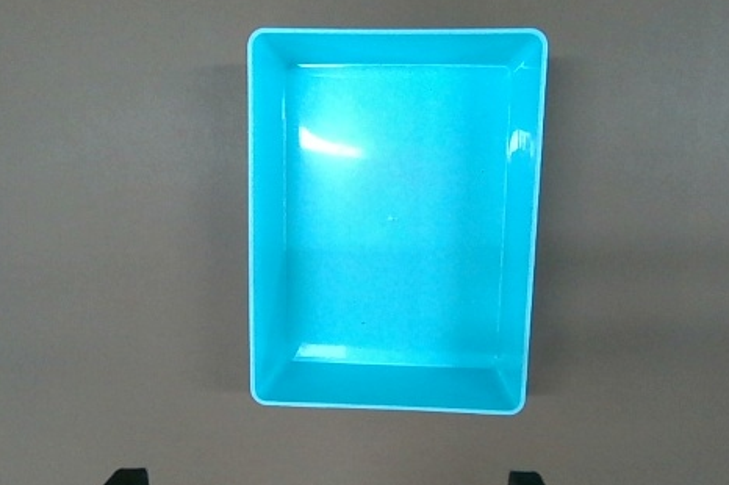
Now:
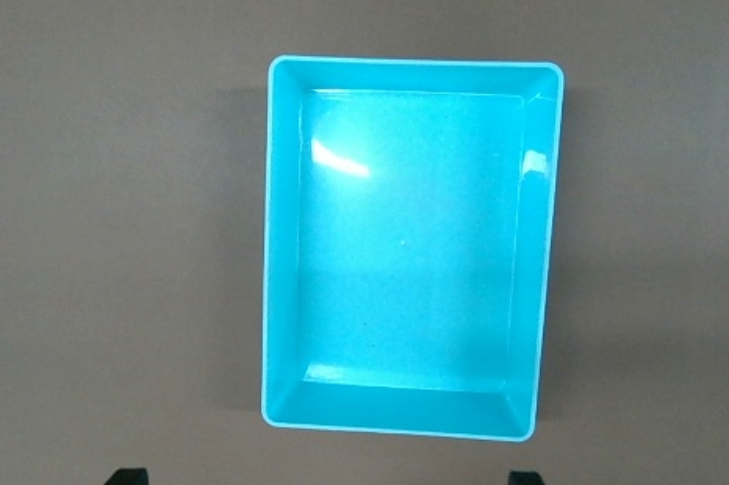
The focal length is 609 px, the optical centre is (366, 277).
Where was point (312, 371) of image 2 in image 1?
[302, 350]
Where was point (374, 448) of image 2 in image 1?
[367, 426]
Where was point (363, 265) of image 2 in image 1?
[351, 242]
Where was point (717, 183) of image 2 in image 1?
[707, 151]
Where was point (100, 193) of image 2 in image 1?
[84, 175]
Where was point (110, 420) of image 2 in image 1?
[102, 404]
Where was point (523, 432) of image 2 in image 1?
[514, 406]
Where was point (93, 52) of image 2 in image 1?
[71, 32]
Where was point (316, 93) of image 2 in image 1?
[299, 68]
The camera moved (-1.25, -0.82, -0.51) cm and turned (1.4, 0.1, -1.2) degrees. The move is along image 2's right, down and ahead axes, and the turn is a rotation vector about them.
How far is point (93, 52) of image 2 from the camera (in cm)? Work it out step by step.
Same point in image 1: (71, 32)
Lens distortion: small
Corrected for the turn = (71, 32) rotated by (-1.4, -0.1, 1.2) degrees = (78, 43)
Parallax in x = 78 - 93 = -15 px
Pixels from centre = 78 - 366 = -288 px
Depth = (focal length * move right - pixels from centre * move ahead) / parallax = (609 * (-1.25) - (-288) * (-0.51)) / (-15) = (-761.25 - 146.88) / (-15) = -908.13 / (-15) = 60.5 cm
